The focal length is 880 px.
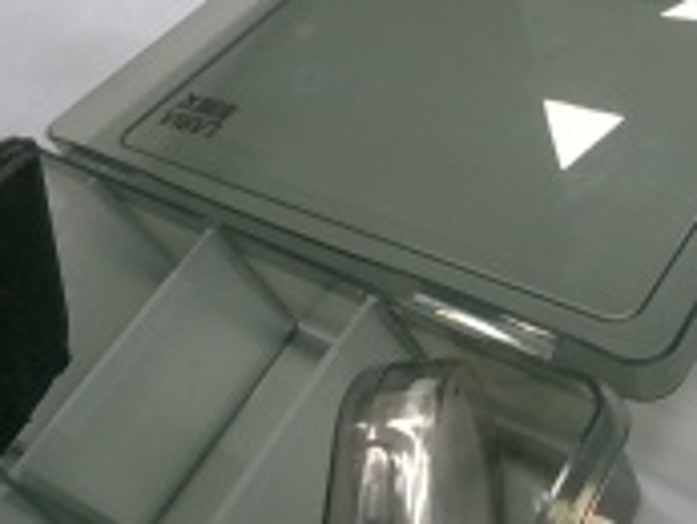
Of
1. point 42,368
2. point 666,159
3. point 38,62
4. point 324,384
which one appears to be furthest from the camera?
point 38,62

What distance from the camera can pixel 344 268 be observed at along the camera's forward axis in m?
0.172

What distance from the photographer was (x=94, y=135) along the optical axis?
26.2 centimetres

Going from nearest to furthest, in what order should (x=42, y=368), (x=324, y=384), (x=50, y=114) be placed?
(x=42, y=368) < (x=324, y=384) < (x=50, y=114)

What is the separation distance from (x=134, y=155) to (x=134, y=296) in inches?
1.60

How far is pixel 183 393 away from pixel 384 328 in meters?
0.059

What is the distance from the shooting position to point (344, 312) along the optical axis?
208 mm

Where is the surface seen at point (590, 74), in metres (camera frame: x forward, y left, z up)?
(0.229, -0.065, 0.051)

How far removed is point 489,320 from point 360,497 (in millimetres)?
36

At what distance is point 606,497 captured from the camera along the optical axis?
0.509ft

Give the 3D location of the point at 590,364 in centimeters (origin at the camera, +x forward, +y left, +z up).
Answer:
(14.4, -4.0, -1.7)

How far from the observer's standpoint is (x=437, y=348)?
6.23 inches

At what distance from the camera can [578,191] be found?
206 mm

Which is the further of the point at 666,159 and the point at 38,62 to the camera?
the point at 38,62

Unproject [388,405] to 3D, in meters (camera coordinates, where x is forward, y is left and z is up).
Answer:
(0.152, -0.007, -0.024)

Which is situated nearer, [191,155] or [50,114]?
[191,155]

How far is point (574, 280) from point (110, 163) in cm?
12.8

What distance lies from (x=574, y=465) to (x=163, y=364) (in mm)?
99

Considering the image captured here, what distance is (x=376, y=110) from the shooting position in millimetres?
252

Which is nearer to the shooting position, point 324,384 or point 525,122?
point 324,384

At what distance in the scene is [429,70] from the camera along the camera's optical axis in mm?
257

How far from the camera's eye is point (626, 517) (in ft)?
0.532

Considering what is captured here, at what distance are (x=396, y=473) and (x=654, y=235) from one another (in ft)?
0.266
